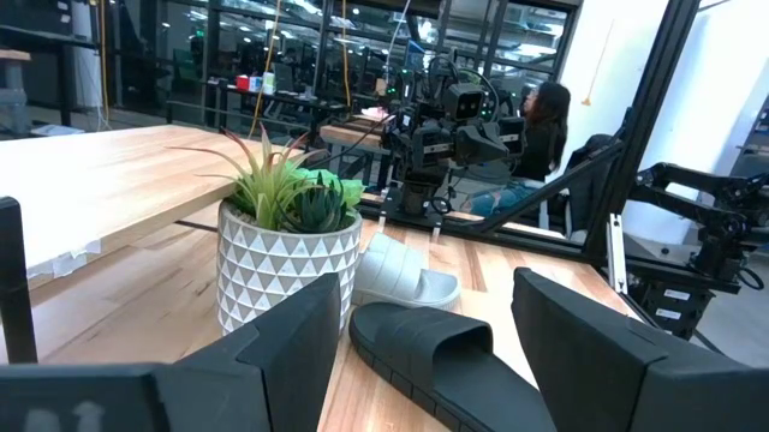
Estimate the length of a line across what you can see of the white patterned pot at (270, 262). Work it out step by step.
Physical size ≈ 12.2 cm
Opposite edges: (218, 267), (353, 280)
Apparent size = √((353 − 218)² + (280 − 267)²) = 136 px
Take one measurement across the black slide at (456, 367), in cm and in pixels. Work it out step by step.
Physical size ≈ 9.6 cm
Opposite edges: (424, 410), (488, 325)
Apparent size = √((488 − 424)² + (410 − 325)²) = 106 px
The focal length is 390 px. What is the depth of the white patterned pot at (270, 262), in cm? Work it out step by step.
Depth = focal length × physical size / apparent size = 390 × 12.2 / 136 = 35.0 cm
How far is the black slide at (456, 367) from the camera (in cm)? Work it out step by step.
Depth = focal length × physical size / apparent size = 390 × 9.6 / 106 = 35.3 cm
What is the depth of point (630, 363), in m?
0.06
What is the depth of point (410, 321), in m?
0.35
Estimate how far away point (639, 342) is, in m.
0.07
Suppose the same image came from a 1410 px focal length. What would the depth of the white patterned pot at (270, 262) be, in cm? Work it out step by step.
Depth = focal length × physical size / apparent size = 1410 × 12.2 / 136 = 126.5 cm
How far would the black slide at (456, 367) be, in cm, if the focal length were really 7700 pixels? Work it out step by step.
Depth = focal length × physical size / apparent size = 7700 × 9.6 / 106 = 697.4 cm
